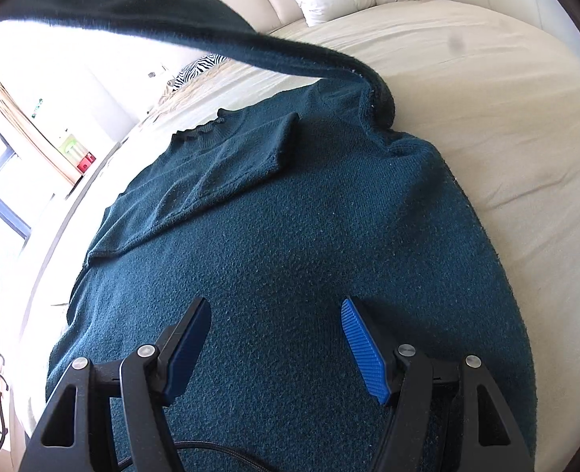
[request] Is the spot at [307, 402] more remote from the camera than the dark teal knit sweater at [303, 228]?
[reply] no
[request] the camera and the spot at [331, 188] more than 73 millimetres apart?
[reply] yes
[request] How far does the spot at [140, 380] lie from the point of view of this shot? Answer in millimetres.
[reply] About 53 millimetres from the camera.
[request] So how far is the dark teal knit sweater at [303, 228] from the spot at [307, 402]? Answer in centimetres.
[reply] Looks like 10.3 centimetres.
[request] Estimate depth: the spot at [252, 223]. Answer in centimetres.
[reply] 18.2 centimetres from the camera.
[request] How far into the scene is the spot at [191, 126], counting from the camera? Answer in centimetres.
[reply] About 45.0 centimetres from the camera.
